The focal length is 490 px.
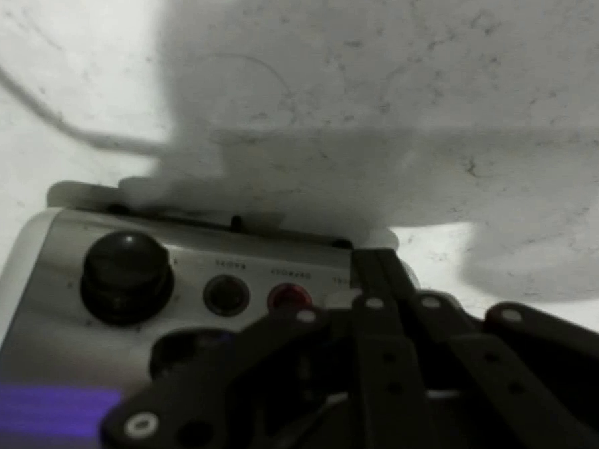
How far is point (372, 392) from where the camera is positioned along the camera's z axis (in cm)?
8.7

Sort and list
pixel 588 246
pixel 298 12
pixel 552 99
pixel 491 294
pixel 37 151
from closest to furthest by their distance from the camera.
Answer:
pixel 298 12
pixel 552 99
pixel 37 151
pixel 588 246
pixel 491 294

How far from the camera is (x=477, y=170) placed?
19.1 cm

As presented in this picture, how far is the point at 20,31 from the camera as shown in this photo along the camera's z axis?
0.147 m

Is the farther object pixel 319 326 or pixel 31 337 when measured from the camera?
pixel 31 337

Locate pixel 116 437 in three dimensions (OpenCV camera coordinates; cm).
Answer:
(-3.0, 3.5, 8.0)

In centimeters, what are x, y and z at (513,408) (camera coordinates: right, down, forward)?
(3.6, 3.1, 8.4)

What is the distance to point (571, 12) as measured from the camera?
0.456ft

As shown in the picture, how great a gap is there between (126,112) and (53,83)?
0.025 metres

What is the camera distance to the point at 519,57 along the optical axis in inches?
5.95

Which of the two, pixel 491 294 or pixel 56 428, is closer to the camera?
pixel 56 428

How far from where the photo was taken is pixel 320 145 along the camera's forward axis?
7.20 inches

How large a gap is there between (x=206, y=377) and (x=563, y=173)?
0.160 m

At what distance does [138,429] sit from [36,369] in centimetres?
7.5

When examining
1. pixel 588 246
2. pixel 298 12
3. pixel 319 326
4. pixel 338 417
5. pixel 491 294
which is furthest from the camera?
pixel 491 294

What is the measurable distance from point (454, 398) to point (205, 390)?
4.8cm

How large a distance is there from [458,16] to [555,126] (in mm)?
59

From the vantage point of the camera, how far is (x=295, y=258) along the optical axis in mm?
187

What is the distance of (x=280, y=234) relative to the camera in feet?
0.757

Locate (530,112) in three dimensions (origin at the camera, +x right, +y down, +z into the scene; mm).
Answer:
(77, -38, 168)

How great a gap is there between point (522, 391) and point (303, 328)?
0.154 feet

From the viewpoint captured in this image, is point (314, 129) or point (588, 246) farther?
point (588, 246)

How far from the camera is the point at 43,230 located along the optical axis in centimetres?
16.4
